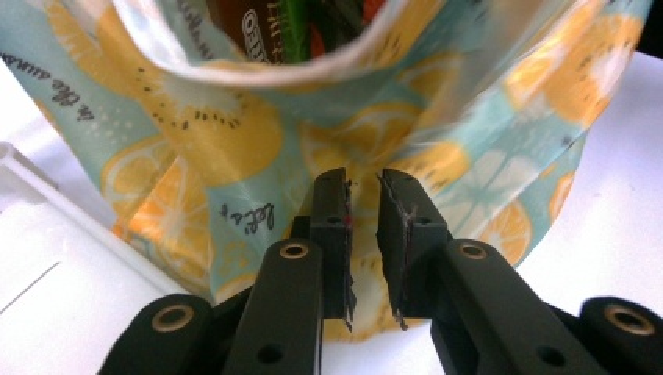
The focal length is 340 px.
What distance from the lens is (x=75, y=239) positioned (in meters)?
0.189

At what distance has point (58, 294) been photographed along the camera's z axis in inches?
6.84

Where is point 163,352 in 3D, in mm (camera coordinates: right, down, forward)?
(-25, 25, 51)

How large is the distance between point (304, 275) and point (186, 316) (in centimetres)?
2.2

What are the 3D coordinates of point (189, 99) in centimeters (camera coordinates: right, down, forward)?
(-3.7, -2.4, 9.0)

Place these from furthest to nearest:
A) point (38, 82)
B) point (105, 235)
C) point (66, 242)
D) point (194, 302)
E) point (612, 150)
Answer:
point (612, 150) → point (66, 242) → point (105, 235) → point (38, 82) → point (194, 302)

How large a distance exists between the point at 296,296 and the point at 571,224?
21.1cm

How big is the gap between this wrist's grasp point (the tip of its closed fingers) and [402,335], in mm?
90

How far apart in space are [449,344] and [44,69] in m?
0.119

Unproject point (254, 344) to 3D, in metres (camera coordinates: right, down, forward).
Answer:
(-0.012, 0.023, 0.050)

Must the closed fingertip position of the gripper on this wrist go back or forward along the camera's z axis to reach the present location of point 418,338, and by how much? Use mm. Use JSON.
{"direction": "forward", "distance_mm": 55}

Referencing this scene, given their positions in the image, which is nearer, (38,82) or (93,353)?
(38,82)

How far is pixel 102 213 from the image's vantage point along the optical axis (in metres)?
0.200

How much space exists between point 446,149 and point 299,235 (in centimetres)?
6.0

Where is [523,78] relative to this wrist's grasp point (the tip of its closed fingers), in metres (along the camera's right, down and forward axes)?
(0.055, -0.045, 0.001)

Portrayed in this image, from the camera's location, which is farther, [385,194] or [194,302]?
[385,194]

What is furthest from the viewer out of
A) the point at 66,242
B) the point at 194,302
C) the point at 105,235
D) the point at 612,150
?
the point at 612,150

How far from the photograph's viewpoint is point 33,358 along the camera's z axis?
0.519ft

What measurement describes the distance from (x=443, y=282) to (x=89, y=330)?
178 mm

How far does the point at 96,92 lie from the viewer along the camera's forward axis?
10.1 cm

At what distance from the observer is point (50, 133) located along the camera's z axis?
234 mm

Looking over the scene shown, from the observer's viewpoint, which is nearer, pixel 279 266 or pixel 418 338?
pixel 279 266

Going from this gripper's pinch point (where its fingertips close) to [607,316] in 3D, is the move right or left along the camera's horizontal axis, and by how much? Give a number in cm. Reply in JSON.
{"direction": "right", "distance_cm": 3.7}

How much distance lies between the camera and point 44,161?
0.222m

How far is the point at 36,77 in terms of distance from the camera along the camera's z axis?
8.6 cm

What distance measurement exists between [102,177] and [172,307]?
7.2cm

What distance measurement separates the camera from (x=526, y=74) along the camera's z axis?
0.115 meters
